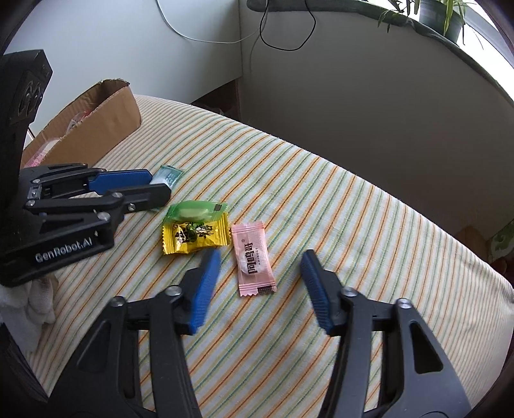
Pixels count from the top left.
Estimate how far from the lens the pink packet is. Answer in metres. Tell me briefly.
Seen from the camera, the pink packet lies at a depth of 0.120 metres.
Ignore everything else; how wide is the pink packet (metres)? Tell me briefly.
To grasp the pink packet, the gripper must open about 0.020 metres.
